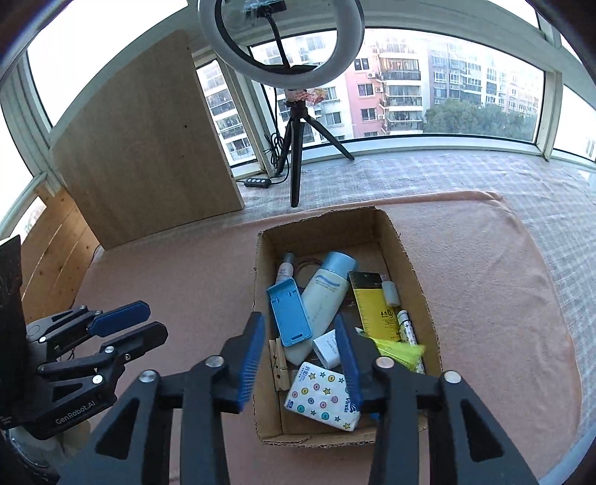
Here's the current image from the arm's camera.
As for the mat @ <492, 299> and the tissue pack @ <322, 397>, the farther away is the mat.
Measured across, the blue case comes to 4 cm.
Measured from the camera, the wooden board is 37 cm away.
